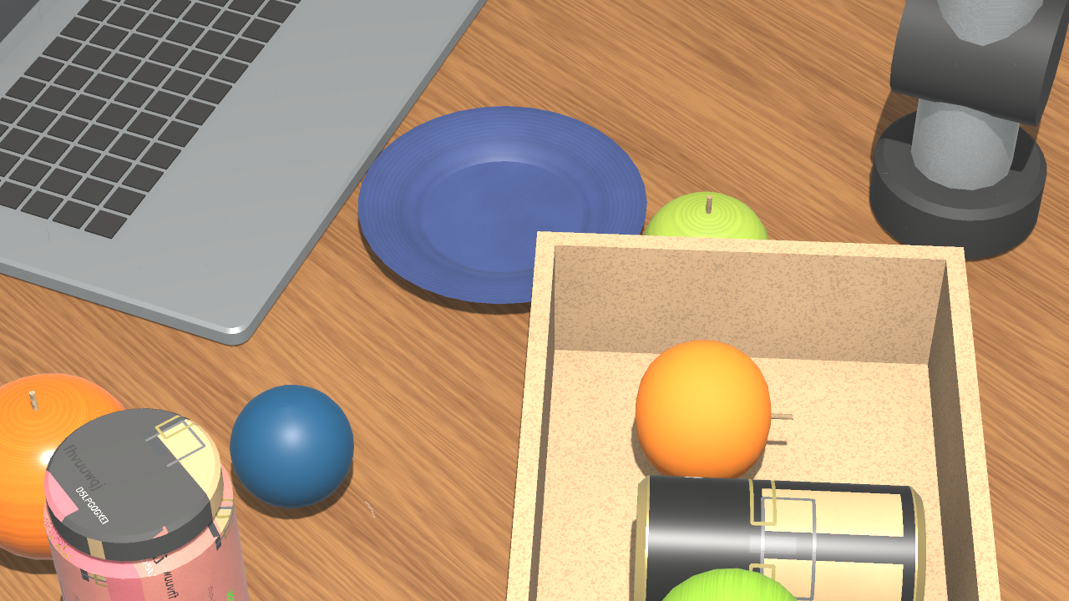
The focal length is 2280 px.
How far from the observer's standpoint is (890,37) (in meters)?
1.294

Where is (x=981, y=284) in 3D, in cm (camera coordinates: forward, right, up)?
(115.6, 22.7, 0.8)

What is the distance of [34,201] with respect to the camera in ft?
3.881

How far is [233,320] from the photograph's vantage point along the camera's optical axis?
1123 mm

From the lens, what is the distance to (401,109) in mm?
1237

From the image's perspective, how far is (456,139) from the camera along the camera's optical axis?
121.8 centimetres

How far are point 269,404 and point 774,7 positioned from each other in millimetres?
443

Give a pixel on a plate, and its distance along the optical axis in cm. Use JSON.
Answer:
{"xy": [493, 198], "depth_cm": 119.6}

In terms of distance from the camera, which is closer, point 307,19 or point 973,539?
point 973,539

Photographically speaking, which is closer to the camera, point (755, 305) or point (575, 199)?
point (755, 305)

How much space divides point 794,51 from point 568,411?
304 millimetres

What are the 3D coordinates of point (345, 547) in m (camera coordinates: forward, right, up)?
(1.039, -0.086, -0.113)

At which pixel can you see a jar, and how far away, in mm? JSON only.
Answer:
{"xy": [143, 512], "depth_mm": 863}

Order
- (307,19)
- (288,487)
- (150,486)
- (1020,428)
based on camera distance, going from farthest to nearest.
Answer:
(307,19) → (1020,428) → (288,487) → (150,486)

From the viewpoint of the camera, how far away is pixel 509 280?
45.07 inches

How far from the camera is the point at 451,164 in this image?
1.211m

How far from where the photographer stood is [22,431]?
98.8cm

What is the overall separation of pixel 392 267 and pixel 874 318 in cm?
24.2

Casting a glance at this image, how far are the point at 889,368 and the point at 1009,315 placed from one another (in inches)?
2.95
